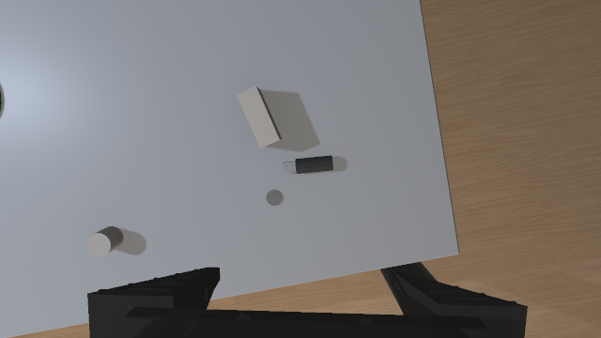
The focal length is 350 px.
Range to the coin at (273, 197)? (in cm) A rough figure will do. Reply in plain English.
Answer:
The depth of the coin at (273, 197) is 41 centimetres.
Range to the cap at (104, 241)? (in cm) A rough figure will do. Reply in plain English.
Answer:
The depth of the cap at (104, 241) is 39 centimetres.
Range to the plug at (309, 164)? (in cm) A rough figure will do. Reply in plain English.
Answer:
The depth of the plug at (309, 164) is 39 centimetres.
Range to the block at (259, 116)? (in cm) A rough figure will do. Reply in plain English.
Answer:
The depth of the block at (259, 116) is 36 centimetres.
